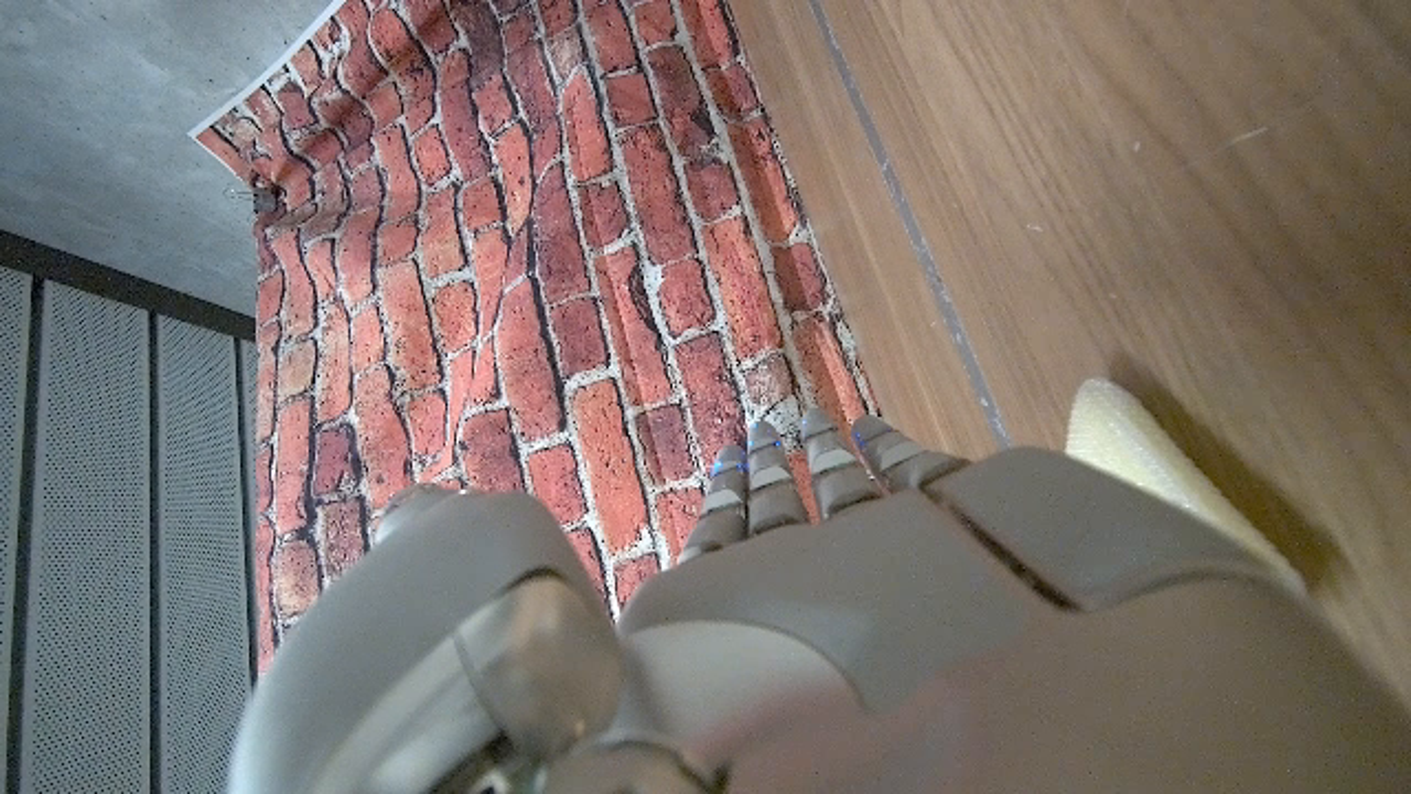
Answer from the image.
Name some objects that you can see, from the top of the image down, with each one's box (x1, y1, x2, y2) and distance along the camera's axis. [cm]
1. red brick-print cloth: [201, 0, 871, 668]; 61.3 cm
2. gray perforated panel: [157, 318, 249, 794]; 109.1 cm
3. pale yellow textured object: [1067, 379, 1305, 591]; 15.8 cm

